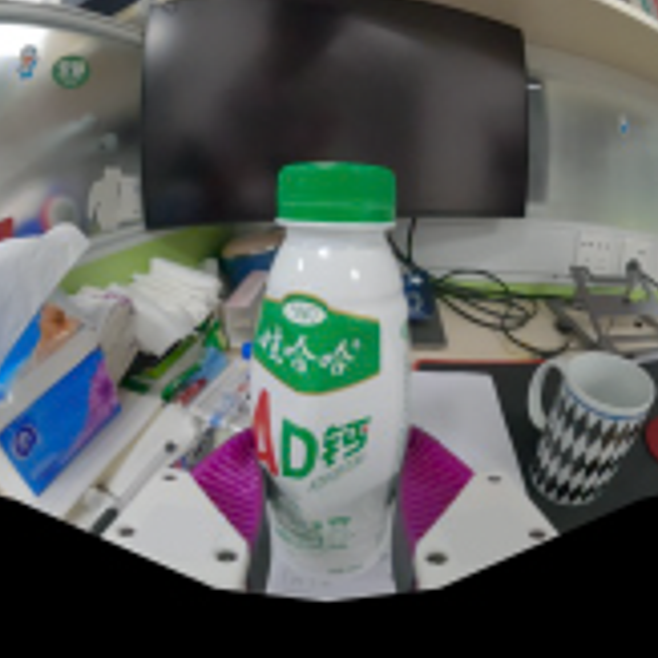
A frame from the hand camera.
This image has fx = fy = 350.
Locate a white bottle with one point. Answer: column 324, row 385
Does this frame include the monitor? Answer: yes
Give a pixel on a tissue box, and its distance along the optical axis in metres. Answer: column 46, row 409, 0.19 m
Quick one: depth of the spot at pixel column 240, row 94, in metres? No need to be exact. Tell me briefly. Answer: Roughly 0.35 m.
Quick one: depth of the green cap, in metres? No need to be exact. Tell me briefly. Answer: It's about 0.08 m away.
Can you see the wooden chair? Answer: no
